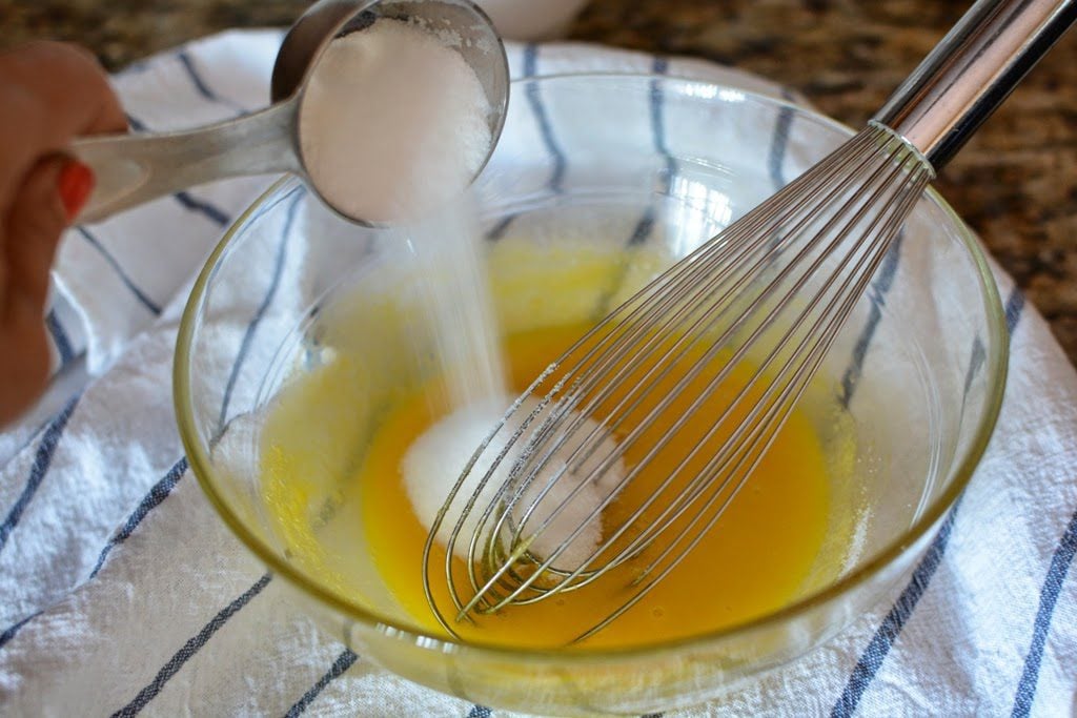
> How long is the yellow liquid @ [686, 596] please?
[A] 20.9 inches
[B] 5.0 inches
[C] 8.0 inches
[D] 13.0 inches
B
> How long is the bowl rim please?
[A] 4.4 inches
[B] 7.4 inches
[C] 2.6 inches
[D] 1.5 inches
B
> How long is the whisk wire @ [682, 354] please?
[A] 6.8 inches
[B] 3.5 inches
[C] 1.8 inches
A
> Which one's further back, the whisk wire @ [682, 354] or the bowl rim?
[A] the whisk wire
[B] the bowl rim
A
